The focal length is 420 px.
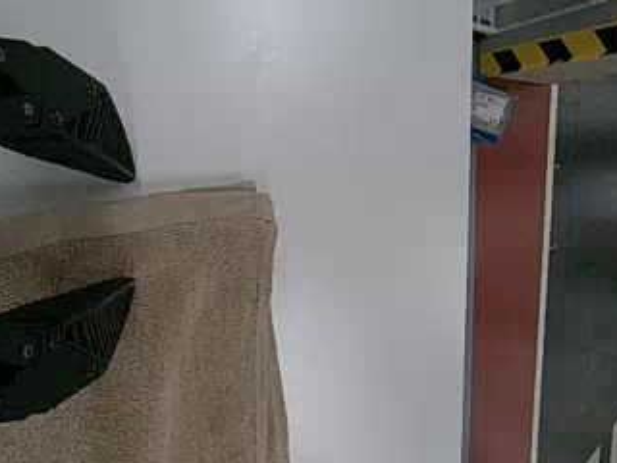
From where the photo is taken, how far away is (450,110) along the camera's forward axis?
0.371 meters

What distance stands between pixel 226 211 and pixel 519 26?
1.985 metres

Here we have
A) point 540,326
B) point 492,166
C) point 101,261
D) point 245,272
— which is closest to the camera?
point 101,261

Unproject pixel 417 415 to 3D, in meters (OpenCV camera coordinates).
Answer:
(0.101, 0.172, 0.396)

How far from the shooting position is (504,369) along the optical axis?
99.27 inches

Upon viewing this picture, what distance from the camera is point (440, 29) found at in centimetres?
35.0

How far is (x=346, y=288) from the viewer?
0.312m

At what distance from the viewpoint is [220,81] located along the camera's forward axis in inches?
8.84

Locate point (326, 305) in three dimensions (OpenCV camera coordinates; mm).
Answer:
(13, 53, 301)

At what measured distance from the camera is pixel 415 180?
351 mm

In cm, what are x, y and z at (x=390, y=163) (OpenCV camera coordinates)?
(6.3, -5.3, 32.8)

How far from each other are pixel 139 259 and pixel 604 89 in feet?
12.742

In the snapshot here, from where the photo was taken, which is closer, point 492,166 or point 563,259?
point 492,166

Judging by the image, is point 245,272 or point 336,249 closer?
point 245,272

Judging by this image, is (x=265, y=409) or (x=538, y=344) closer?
(x=265, y=409)

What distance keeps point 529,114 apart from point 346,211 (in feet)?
8.169

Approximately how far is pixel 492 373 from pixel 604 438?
276.7cm

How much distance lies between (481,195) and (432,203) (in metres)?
1.901

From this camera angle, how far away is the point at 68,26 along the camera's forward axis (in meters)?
0.172

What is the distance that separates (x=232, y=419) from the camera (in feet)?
0.794

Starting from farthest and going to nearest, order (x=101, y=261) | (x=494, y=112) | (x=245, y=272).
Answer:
(x=494, y=112), (x=245, y=272), (x=101, y=261)

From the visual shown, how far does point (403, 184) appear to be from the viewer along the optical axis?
342mm

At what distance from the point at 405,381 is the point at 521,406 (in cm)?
287.7
